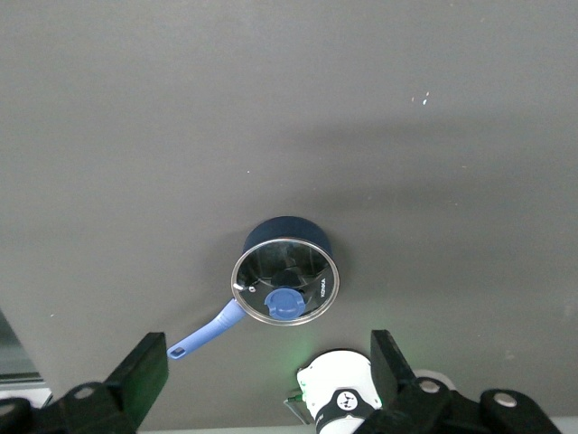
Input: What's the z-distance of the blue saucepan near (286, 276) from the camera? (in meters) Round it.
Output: 0.55 m
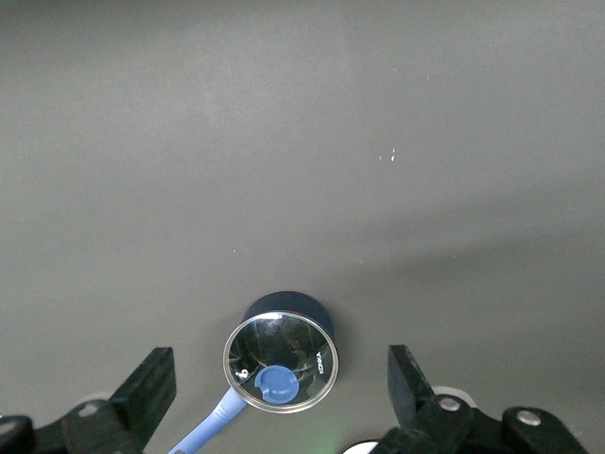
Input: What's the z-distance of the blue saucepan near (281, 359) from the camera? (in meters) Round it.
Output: 0.54 m
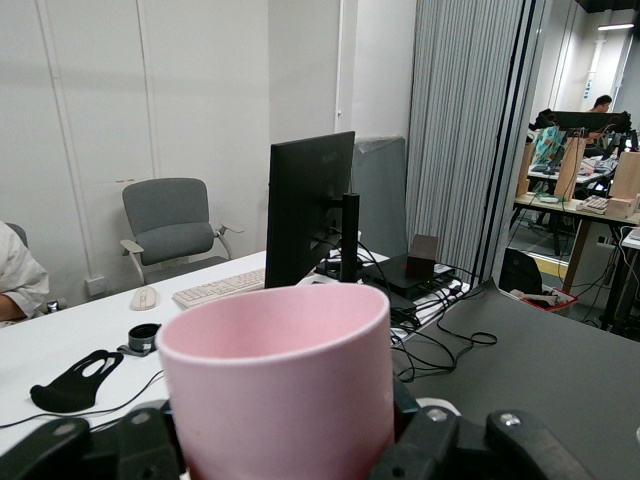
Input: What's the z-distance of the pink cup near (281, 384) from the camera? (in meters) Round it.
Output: 0.09 m
